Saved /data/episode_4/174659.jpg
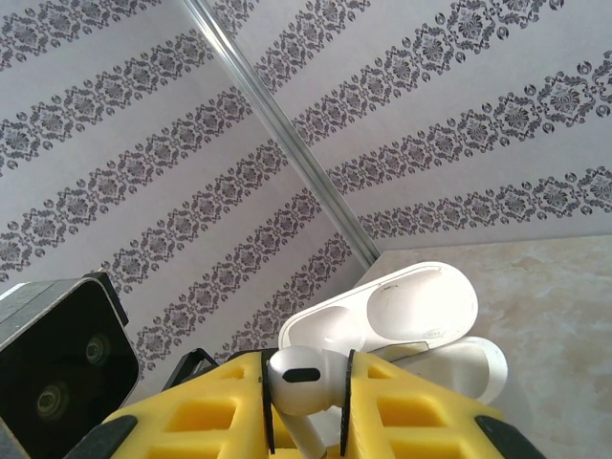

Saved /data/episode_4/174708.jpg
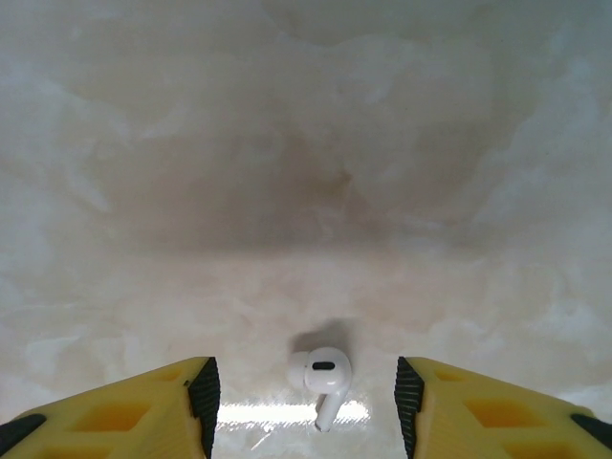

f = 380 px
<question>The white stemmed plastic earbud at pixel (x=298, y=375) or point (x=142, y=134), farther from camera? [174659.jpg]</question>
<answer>Point (x=142, y=134).</answer>
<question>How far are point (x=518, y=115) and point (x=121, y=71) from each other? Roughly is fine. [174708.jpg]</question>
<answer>Approx. 134mm.</answer>
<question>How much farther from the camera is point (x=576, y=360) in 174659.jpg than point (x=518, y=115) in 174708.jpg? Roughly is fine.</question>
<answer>275mm.</answer>
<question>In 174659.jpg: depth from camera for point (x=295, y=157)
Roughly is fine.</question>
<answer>Approx. 856mm.</answer>
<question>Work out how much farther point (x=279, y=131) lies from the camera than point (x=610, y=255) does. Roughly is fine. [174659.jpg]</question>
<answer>Approx. 354mm.</answer>
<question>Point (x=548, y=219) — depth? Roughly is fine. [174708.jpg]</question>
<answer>Approx. 128mm.</answer>
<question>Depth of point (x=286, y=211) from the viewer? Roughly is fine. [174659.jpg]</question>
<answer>Approx. 846mm.</answer>
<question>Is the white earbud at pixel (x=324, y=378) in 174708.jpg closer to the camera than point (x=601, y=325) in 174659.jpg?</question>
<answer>Yes.</answer>
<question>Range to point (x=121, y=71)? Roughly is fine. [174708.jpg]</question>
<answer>Approx. 126mm.</answer>
